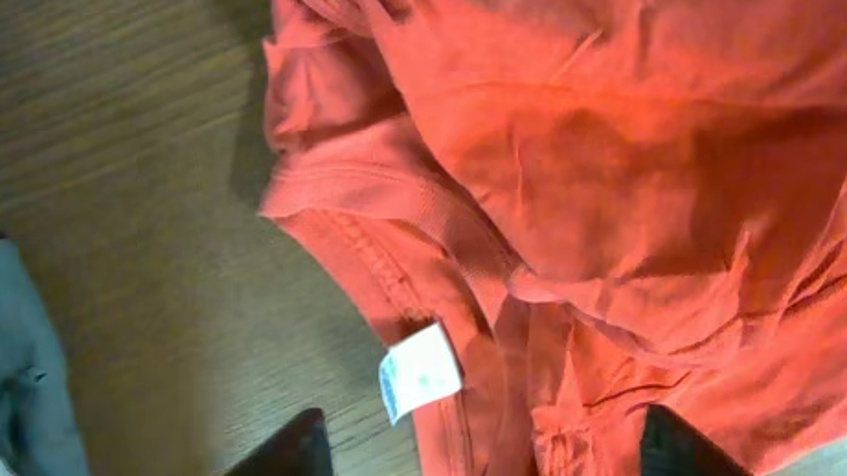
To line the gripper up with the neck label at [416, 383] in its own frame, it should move 3.3 centimetres to the left and 10.3 centimetres down.
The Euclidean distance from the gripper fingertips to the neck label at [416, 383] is 17.1 centimetres.
